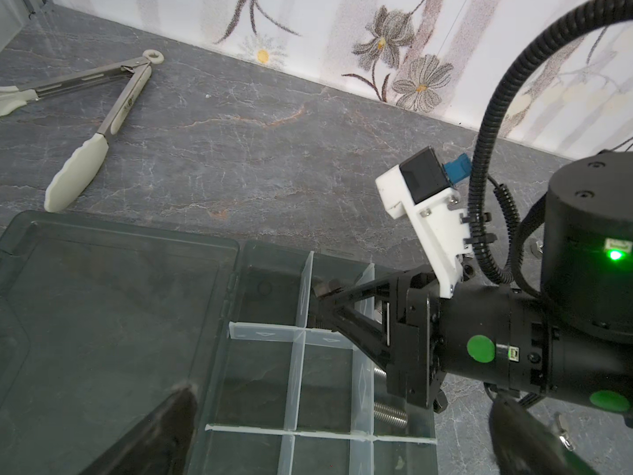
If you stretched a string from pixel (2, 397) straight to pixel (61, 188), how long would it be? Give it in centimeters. 16.6 centimeters
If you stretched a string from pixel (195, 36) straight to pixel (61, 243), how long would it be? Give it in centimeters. 36.3 centimeters
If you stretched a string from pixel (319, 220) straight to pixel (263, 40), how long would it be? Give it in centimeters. 31.4 centimeters
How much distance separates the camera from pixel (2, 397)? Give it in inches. 9.8 inches
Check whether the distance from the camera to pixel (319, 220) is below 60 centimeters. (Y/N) Y
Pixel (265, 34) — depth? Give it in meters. 0.484 meters
